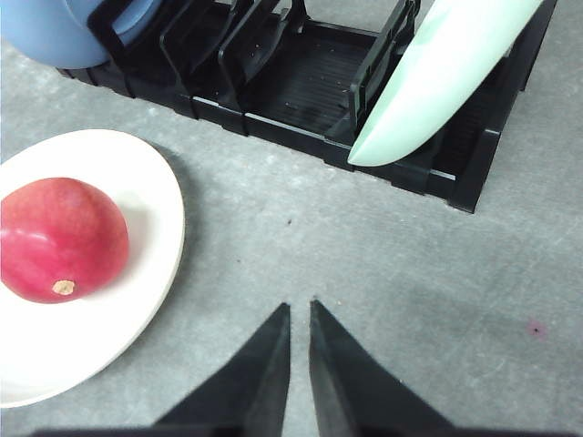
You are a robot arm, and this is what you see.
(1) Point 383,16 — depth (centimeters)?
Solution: 35.4
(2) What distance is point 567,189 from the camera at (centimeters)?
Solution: 25.4
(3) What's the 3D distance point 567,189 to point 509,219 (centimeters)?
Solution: 4.0
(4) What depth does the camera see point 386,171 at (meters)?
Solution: 0.272
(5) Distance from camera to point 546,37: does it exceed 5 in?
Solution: Yes.
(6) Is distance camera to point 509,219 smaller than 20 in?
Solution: Yes.
